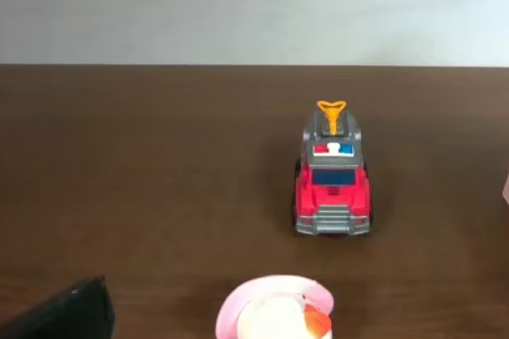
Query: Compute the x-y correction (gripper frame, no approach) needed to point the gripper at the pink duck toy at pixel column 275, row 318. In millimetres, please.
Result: Left by 21 millimetres and down by 112 millimetres
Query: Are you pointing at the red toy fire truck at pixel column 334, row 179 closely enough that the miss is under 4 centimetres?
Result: No
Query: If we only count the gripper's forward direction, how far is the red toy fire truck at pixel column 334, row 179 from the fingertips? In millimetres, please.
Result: 207 millimetres
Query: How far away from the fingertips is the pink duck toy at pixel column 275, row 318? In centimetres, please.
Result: 14.8 centimetres
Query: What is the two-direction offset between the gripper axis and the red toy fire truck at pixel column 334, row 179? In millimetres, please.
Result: Right by 14 millimetres and down by 90 millimetres
